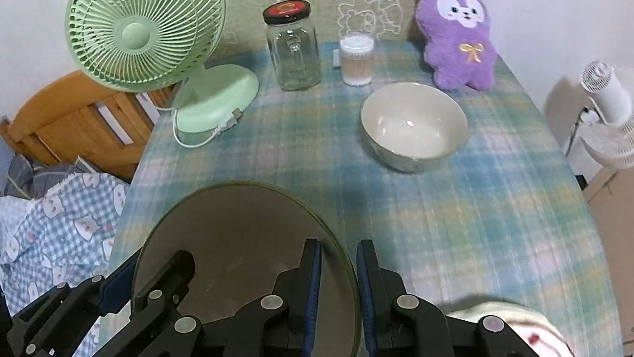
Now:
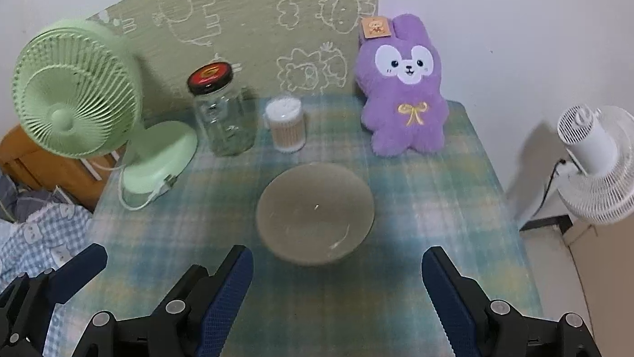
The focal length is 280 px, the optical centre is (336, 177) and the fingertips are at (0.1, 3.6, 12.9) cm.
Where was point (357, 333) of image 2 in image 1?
[458, 236]
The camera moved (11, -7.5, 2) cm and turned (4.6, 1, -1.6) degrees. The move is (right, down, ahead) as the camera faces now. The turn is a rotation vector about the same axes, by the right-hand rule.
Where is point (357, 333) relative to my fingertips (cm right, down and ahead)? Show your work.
Match in image 1: (458, 236)
Lens distortion: too large to triangulate
Depth by eye ≈ 26.9 cm
Right of the camera ≈ 2.2 cm
Down from the camera ≈ 16.8 cm
Offset = (right, down, depth) - fingertips = (2.2, 16.8, 26.9) - (0.1, 3.6, 12.9) = (2.1, 13.2, 14.0) cm
Would the fingertips close on that exact spot? no
